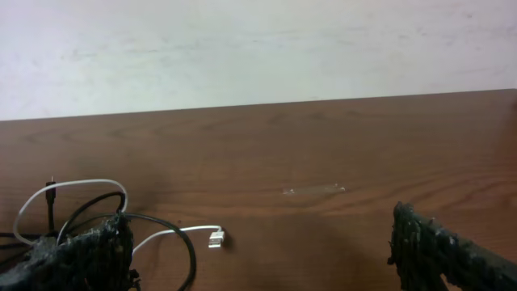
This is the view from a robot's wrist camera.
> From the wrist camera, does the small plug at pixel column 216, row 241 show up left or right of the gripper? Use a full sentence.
Relative to the end effector, the small plug at pixel column 216, row 241 falls on the left.
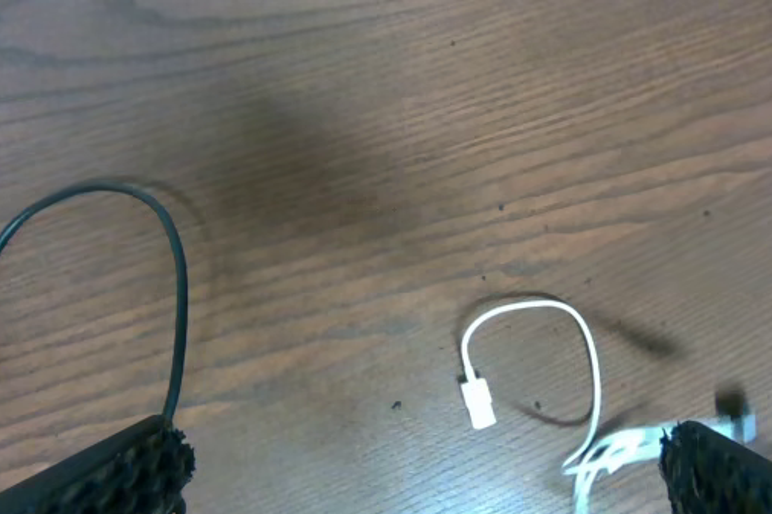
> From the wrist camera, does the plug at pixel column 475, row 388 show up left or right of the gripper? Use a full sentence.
Relative to the end effector, the plug at pixel column 475, row 388 falls on the right.
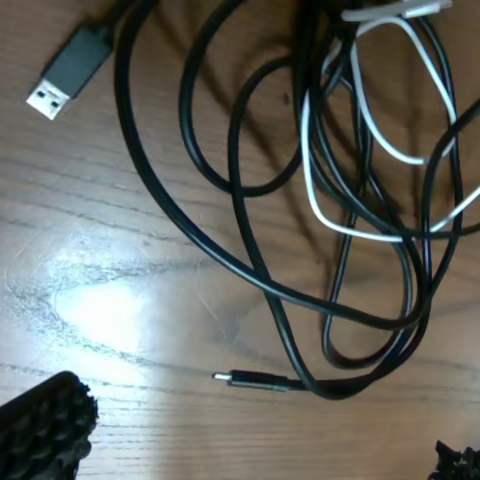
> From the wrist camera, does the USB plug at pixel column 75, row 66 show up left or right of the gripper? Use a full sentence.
Relative to the end effector, the USB plug at pixel column 75, row 66 falls on the left.
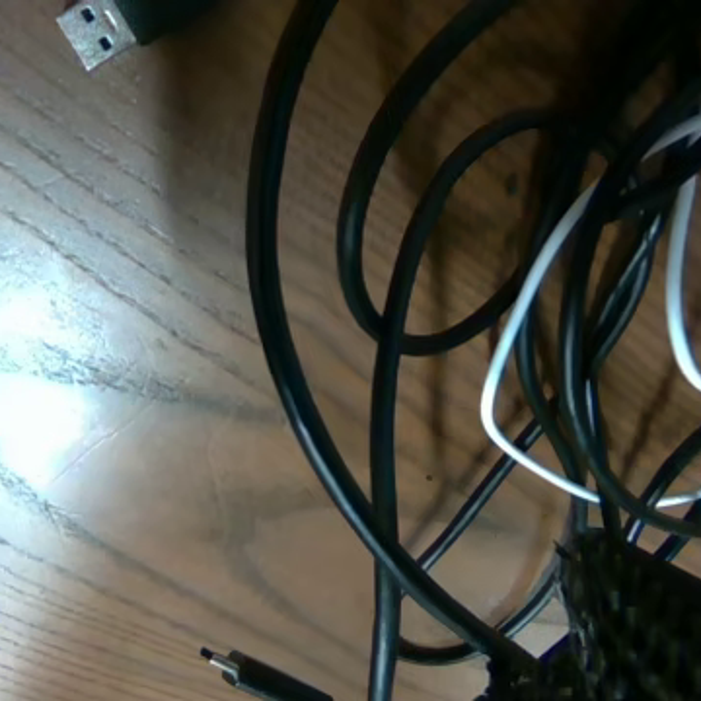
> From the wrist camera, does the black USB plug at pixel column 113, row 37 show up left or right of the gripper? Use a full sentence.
Relative to the end effector, the black USB plug at pixel column 113, row 37 falls on the left.
